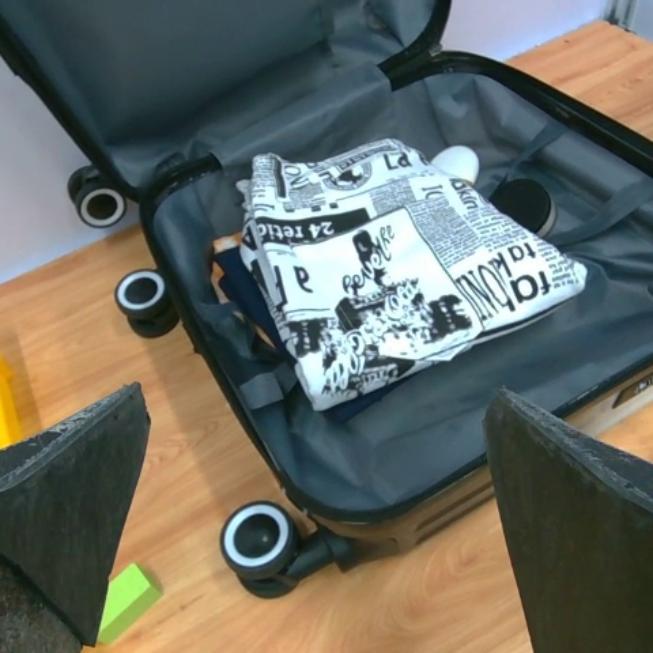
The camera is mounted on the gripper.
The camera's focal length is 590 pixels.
Q1. Test item: indicate whether the newspaper-print garment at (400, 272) is located left or right of the gripper.
Options: left | right
A1. right

Q2. For the next grasp on the small green block, shift left or shift right?
Options: right | left
A2. left

Q3. What side-to-side motion aligns the claw with the wheel at (260, 531)?
Options: left 4.2 centimetres | right 4.2 centimetres
A3. left 4.2 centimetres

Q4. How far is the small green block in front of your fingers, counting only the direction they point?
Options: 7.9 centimetres | 5.3 centimetres | 3.6 centimetres | 2.4 centimetres
A4. 3.6 centimetres

Q5. If the end effector travels 20 centimetres straight along where it's pointed, does it stop short of the newspaper-print garment?
Options: Yes | No
A5. Yes

